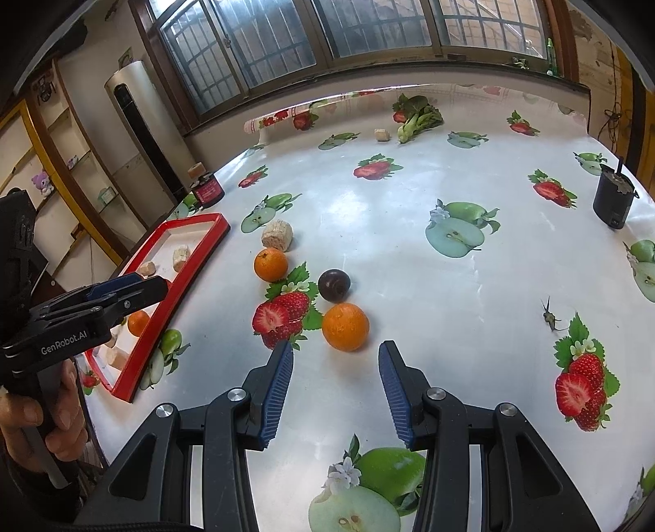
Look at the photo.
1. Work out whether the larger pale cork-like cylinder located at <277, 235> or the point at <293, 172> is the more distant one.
point at <293, 172>
